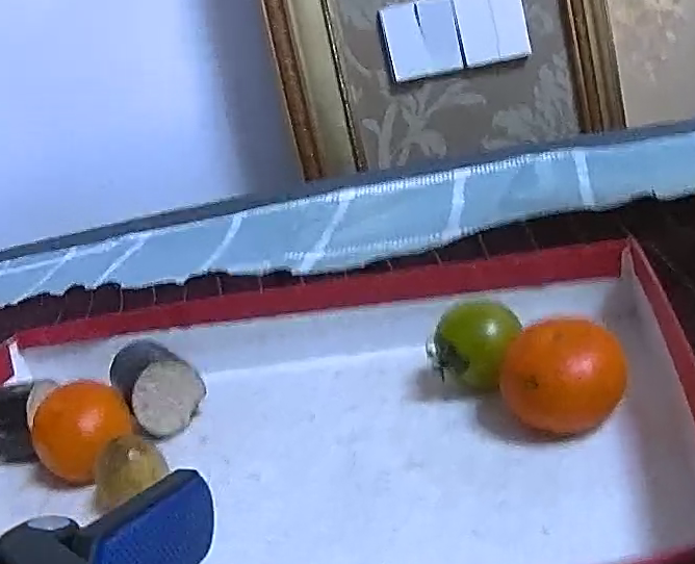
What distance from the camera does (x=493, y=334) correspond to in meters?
0.278

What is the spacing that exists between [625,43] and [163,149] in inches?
24.98

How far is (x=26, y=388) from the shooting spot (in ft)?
1.055

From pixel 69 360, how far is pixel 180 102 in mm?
669

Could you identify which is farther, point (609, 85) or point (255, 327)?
point (609, 85)

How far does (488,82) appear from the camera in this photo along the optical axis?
3.019ft

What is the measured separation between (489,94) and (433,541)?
785 mm

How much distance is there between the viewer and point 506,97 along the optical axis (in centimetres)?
92.9

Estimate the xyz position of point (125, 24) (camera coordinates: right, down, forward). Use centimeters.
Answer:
(-29.8, -33.2, 95.1)

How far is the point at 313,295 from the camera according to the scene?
1.145 ft

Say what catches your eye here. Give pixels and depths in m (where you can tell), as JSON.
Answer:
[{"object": "red-walled white tray", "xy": [686, 373]}, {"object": "green fruit", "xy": [478, 341], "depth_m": 0.278}, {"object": "yellow-green fruit", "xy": [131, 468], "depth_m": 0.262}]

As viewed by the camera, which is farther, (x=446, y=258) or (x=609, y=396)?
(x=446, y=258)

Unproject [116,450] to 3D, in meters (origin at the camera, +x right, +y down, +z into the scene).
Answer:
(-0.085, 0.059, 0.268)

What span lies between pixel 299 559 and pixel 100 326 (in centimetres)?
19.6

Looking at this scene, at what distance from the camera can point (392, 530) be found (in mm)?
227

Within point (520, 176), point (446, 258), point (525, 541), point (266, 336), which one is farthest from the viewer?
point (520, 176)

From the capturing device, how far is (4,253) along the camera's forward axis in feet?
2.605

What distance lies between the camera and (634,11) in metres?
0.956
